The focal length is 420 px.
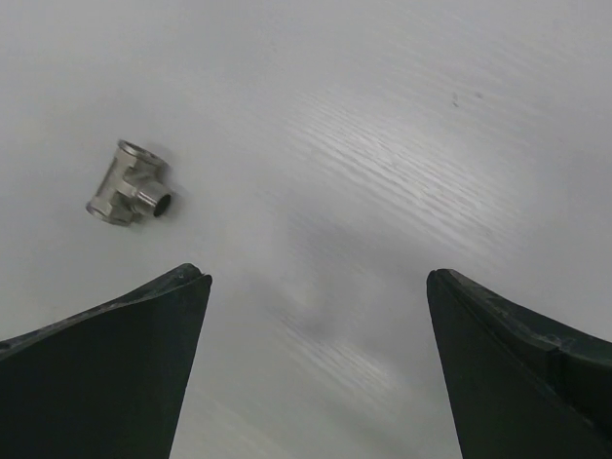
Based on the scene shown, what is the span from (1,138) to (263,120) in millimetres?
187

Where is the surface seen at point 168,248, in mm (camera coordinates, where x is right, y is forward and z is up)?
(-80, 248, -11)

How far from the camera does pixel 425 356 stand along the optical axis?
205mm

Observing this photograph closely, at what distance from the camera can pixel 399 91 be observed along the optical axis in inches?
8.51

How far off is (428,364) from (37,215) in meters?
0.255

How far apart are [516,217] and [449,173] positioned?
0.038 metres

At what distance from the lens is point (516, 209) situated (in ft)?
0.648

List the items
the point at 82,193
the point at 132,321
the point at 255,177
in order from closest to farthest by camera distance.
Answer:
the point at 132,321
the point at 255,177
the point at 82,193

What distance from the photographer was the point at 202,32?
0.248 m

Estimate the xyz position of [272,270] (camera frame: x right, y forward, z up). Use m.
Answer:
(-0.018, 0.230, -0.022)

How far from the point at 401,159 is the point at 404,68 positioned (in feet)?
0.157

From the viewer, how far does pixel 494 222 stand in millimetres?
200

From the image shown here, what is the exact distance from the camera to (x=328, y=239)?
0.729 feet

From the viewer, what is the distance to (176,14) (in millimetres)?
254

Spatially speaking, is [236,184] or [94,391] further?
[236,184]

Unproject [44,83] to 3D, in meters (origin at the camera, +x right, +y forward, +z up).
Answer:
(-0.170, 0.278, 0.095)

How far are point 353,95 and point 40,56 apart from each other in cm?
21.2

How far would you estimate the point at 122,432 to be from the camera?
8.9cm

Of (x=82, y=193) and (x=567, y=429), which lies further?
(x=82, y=193)

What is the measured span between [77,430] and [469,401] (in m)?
0.088

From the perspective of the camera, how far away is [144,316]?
0.100 meters

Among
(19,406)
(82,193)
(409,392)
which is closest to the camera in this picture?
(19,406)
